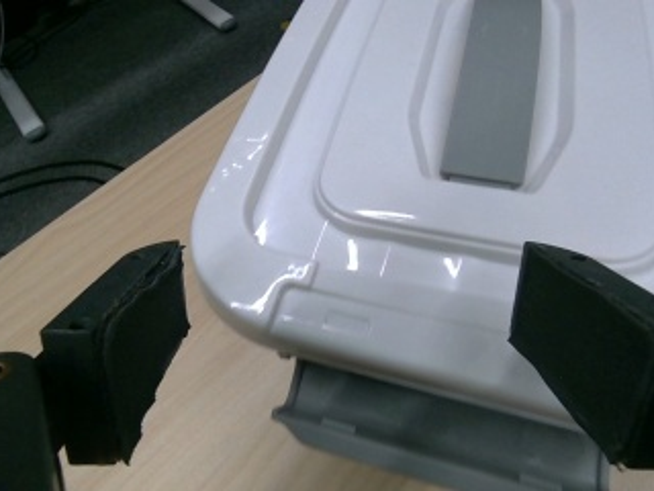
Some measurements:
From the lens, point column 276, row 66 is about 7.1 inches away.
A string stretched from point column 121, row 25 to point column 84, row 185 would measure 32.3 inches.
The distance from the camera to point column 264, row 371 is 9.7 inches.
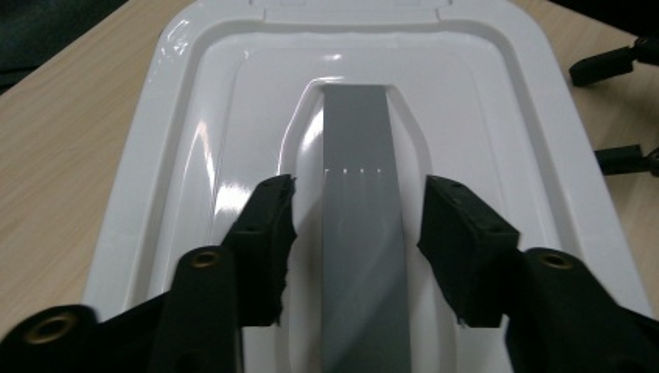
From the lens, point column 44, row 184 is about 10.4 inches away.
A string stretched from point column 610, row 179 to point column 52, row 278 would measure 16.8 inches.
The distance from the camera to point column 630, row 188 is 10.4 inches.
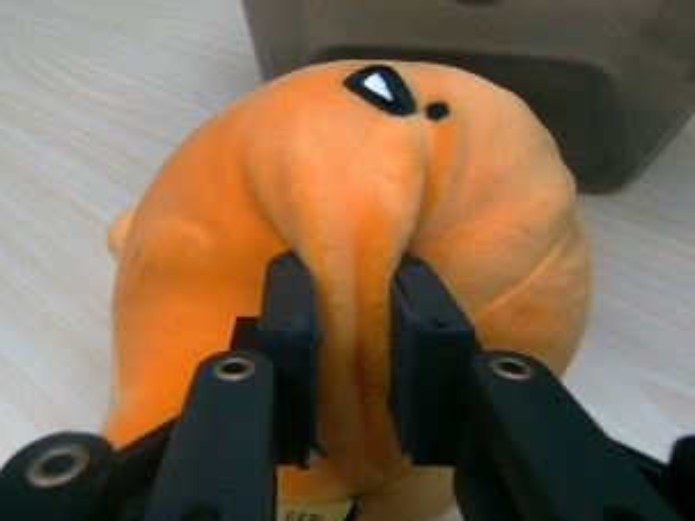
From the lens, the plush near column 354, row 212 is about 3.5 inches away.
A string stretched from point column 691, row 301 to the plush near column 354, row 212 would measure 8.4 inches.
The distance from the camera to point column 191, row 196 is 4.3 inches.
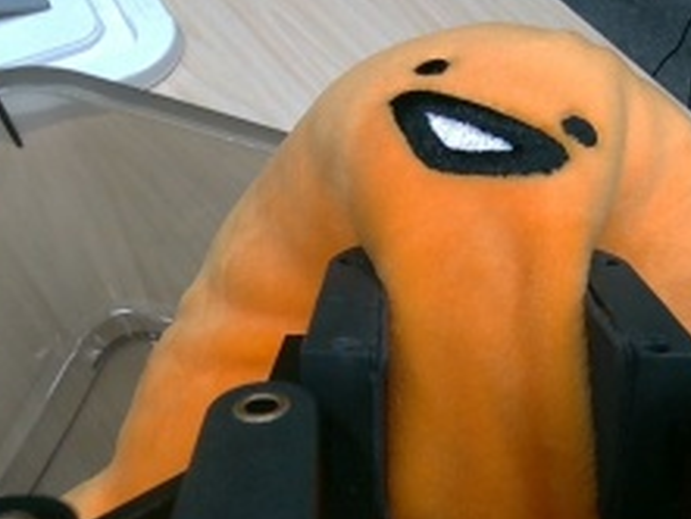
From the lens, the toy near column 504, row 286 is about 3.2 inches away.
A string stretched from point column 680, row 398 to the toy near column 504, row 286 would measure 0.9 inches.
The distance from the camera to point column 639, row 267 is 4.0 inches.
